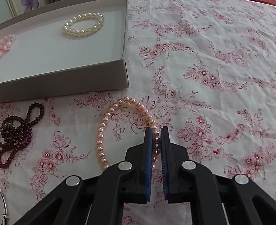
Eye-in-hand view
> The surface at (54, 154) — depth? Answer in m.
Close to 0.130 meters.
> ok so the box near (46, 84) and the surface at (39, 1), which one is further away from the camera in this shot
The surface at (39, 1) is the farther one.
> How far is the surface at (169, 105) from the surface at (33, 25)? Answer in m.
That's roughly 0.316 meters.
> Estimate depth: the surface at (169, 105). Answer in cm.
I'd say 14.5 centimeters.
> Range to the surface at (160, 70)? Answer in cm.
I'd say 16.9 centimeters.
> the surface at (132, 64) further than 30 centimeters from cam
No.
